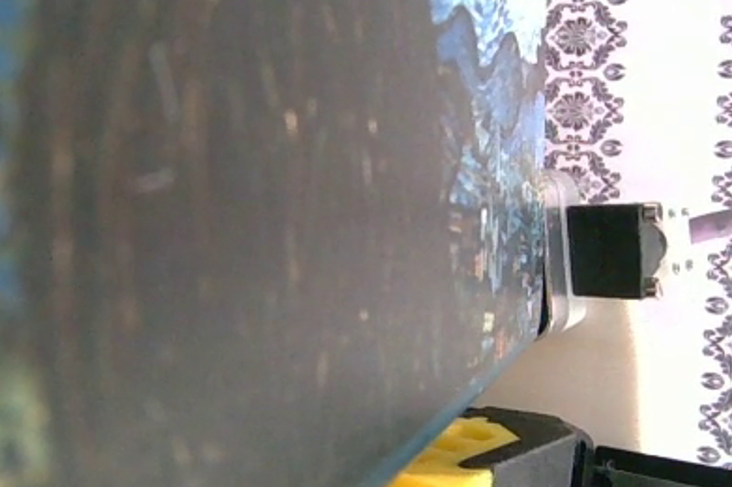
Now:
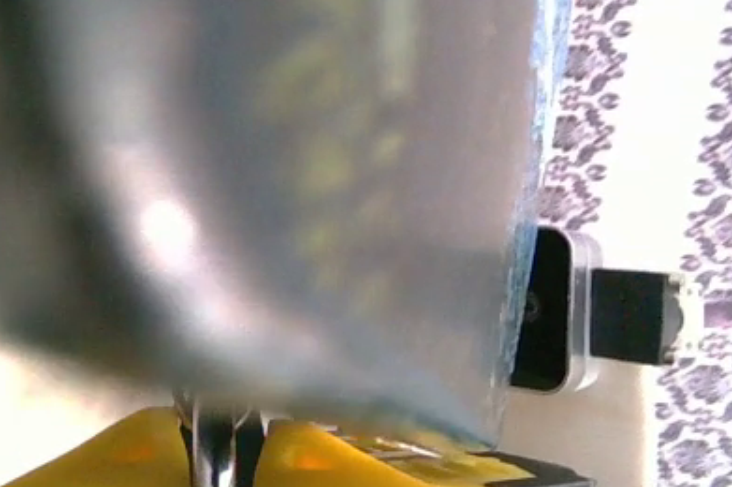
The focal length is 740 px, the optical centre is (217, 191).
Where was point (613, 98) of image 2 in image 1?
out of view
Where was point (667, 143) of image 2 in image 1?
[685, 29]
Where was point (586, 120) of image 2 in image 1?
[597, 20]
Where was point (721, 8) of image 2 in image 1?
out of view
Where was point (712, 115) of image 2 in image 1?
out of view
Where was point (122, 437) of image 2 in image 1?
moved
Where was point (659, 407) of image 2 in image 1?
[713, 301]
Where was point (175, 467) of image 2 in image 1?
moved
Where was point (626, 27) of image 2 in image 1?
out of view
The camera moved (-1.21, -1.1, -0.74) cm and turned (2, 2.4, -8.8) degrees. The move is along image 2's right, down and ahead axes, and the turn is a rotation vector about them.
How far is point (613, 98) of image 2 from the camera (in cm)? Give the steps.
Match in image 1: out of view, so can't triangulate
Depth ≈ 59.9 cm
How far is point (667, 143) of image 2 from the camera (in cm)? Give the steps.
Match in image 1: (685, 29)
Lens distortion: small
Corrected for the turn = (685, 29) rotated by (-2, -2.4, 8.8) degrees = (657, 128)
Parallax in y = 128 - 143 = -15 px
Pixels from centre = 128 - 191 = -63 px
Depth = (focal length · move down - pixels from centre · move ahead) / parallax = (740 · (-1.1) - (-63) · (-0.74)) / (-15) = (-814 - 46.62) / (-15) = -860.62 / (-15) = 57.4 cm
